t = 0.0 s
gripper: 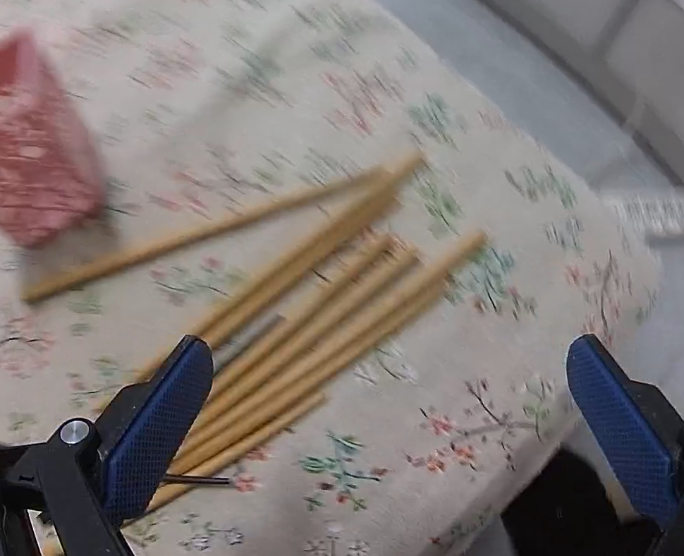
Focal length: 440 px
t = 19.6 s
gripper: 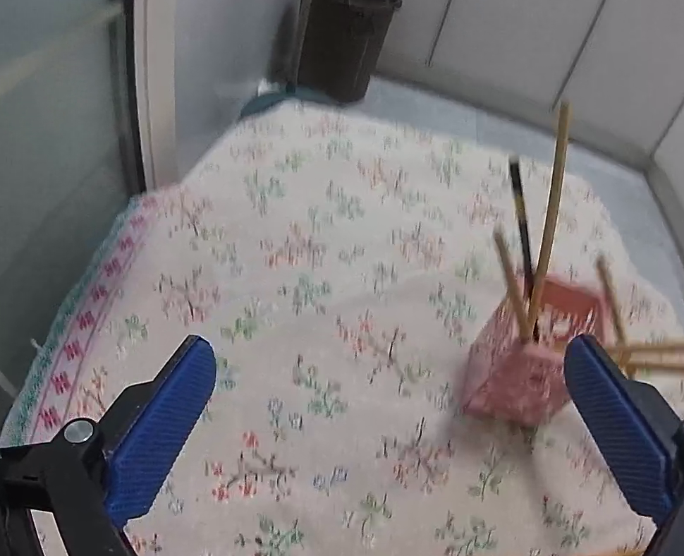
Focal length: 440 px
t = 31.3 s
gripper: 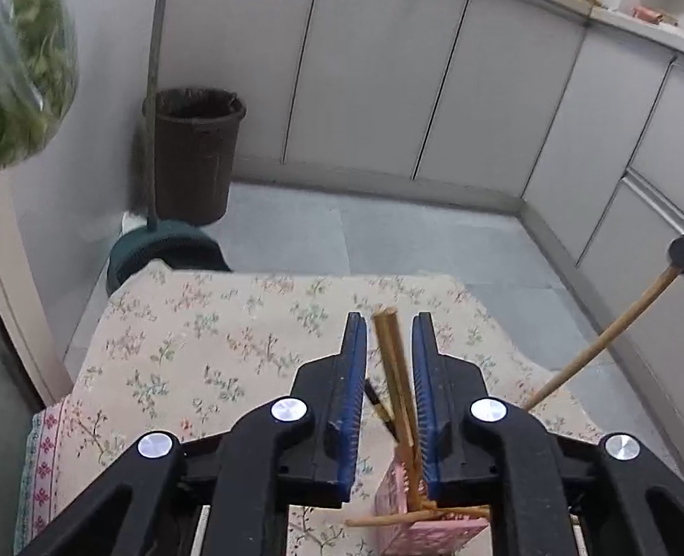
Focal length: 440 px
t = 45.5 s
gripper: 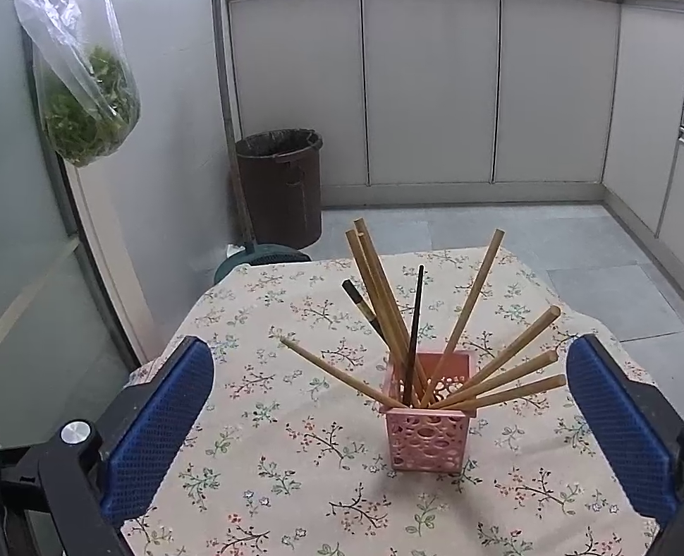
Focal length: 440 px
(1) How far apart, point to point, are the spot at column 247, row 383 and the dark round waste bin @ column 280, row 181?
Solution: Close to 726 mm.
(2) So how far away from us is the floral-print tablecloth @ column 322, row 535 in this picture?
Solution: 345 mm or so.
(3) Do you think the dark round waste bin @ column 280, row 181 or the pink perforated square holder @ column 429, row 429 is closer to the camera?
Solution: The pink perforated square holder is closer.
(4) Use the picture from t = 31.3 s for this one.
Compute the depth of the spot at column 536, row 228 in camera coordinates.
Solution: 1325 mm from the camera.
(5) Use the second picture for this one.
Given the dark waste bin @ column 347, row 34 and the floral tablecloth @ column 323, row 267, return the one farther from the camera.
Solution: That would be the dark waste bin.
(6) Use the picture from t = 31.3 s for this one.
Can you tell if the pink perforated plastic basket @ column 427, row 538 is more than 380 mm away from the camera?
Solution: no
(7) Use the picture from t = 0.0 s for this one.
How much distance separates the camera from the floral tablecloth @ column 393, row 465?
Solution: The depth is 179 mm.
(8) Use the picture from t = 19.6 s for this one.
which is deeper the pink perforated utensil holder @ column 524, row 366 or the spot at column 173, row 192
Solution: The spot at column 173, row 192 is deeper.
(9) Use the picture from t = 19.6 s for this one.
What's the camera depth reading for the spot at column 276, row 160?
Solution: 465 mm or so.
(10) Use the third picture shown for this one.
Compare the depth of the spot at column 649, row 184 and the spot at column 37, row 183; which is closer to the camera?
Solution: The spot at column 37, row 183 is in front.
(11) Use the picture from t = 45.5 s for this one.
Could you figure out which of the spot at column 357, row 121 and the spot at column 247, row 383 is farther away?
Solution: The spot at column 357, row 121 is more distant.
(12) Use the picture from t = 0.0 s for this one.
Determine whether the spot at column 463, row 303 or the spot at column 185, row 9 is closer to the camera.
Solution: Should be the spot at column 463, row 303.
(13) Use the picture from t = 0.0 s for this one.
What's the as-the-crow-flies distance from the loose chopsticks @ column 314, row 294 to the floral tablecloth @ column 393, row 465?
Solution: Just about 86 mm.
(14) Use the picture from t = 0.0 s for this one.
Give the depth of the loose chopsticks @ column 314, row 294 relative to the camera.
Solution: The camera is 204 mm from the loose chopsticks @ column 314, row 294.
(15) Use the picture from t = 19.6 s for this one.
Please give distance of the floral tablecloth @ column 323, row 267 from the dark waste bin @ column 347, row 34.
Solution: Approximately 747 mm.
